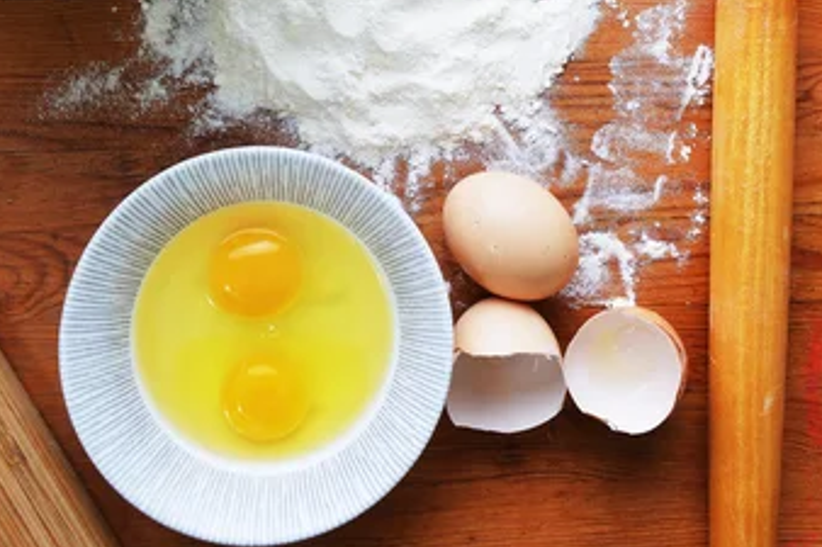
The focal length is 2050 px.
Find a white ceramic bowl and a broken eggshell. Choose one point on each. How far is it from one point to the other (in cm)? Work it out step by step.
White ceramic bowl: at (207, 475), depth ≈ 77.4 cm
Broken eggshell: at (504, 368), depth ≈ 79.2 cm
Offset across the image ≈ 11.9 cm
Depth offset = 79.2 − 77.4 = 1.8 cm
Distance = √(offset across the image² + depth offset²) = √(11.9² + 1.8²) = 12.0 cm
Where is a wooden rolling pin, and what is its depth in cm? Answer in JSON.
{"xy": [750, 176], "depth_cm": 79.2}
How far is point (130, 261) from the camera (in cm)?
76.9
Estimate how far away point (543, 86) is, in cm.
80.5
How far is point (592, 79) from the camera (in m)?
0.810
